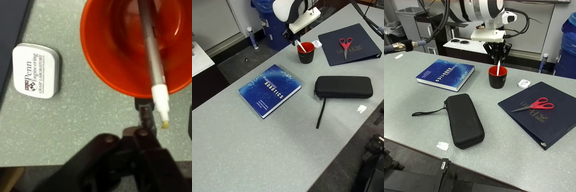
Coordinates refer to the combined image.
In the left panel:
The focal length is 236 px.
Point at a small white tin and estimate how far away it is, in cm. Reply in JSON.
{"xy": [35, 70], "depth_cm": 25.9}
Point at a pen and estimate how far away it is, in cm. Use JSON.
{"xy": [152, 53], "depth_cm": 17.3}
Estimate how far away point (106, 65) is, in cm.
18.2
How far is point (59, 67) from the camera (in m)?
0.269
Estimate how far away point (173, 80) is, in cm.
17.7
